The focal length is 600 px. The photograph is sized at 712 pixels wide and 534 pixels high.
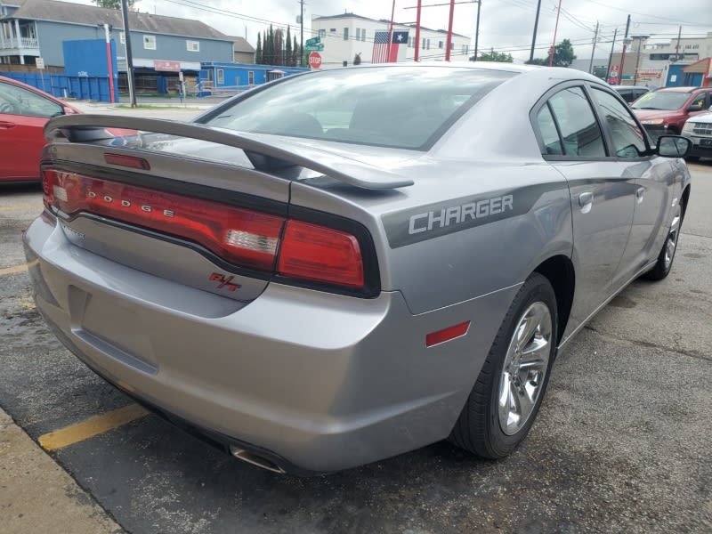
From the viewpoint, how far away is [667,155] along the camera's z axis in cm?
376

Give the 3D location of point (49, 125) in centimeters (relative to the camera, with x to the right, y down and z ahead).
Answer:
(-116, -53, 226)

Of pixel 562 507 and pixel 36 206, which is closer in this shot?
pixel 562 507

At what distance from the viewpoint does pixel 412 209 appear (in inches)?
65.5

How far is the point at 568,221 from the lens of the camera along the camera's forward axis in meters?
2.35

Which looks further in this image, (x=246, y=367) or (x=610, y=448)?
(x=610, y=448)

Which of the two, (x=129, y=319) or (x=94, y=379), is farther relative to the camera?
(x=94, y=379)

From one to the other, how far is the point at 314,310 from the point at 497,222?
28.6 inches

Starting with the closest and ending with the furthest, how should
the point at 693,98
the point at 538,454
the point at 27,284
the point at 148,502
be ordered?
the point at 148,502
the point at 538,454
the point at 27,284
the point at 693,98

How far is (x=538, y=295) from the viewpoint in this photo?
7.31 ft

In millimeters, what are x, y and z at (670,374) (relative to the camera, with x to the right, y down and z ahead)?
(1658, 565, 3166)

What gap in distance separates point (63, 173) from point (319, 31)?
82.8 metres

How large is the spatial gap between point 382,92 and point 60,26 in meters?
58.9

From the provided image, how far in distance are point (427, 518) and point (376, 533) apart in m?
0.19

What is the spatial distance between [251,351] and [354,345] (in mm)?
283

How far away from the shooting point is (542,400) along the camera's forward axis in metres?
2.65

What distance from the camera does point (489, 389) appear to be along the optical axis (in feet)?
6.64

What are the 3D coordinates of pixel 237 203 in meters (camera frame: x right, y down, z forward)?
(-0.33, -0.18, 1.66)

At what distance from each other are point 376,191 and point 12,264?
3.83 m

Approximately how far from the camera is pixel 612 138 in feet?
10.5

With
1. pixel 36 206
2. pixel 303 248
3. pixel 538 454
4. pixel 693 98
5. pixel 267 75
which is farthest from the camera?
pixel 267 75

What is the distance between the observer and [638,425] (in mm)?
2623

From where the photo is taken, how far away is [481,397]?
2014 mm
